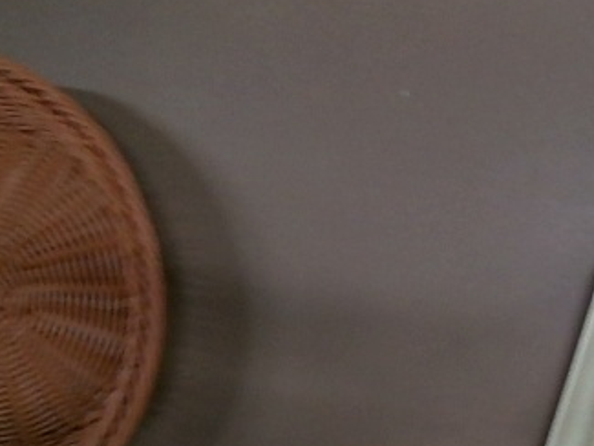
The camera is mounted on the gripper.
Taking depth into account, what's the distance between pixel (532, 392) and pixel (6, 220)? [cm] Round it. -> 35 centimetres
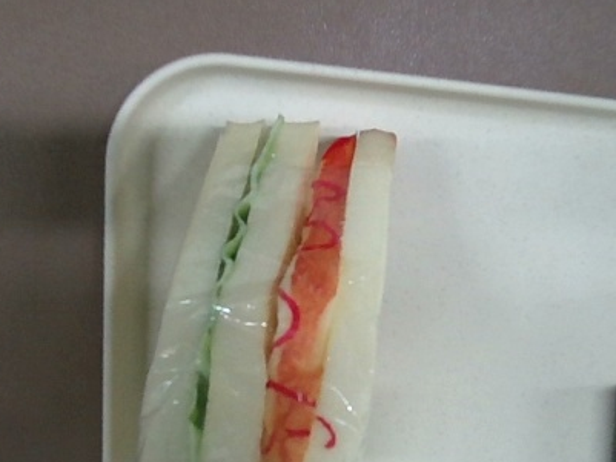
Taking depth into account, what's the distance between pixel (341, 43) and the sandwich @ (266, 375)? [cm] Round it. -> 11 centimetres
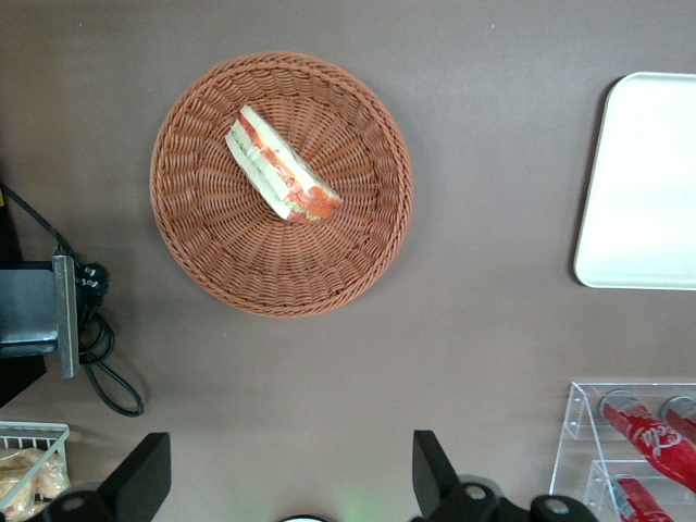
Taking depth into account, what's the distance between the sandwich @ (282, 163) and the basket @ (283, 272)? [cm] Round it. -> 17 centimetres
